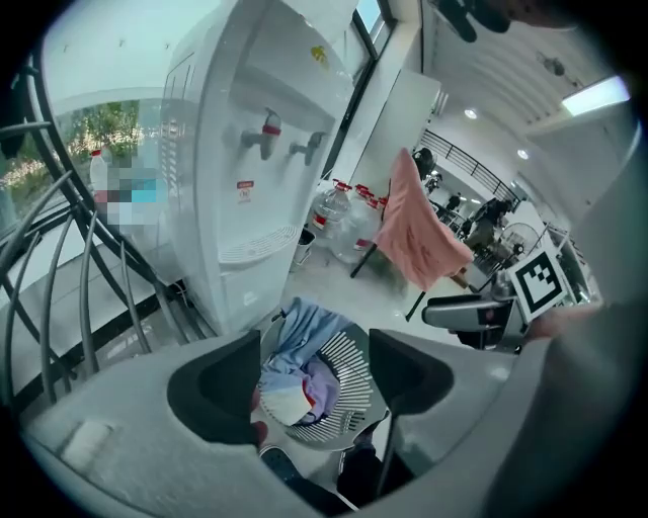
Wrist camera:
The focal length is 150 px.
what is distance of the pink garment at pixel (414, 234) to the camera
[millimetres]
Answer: 761
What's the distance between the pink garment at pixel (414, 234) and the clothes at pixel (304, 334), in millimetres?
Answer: 752
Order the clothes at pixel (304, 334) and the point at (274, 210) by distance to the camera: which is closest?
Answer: point at (274, 210)
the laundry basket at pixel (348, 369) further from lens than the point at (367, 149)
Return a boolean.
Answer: false
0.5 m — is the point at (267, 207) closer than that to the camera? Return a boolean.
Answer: true
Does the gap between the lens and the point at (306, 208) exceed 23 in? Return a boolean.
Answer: false
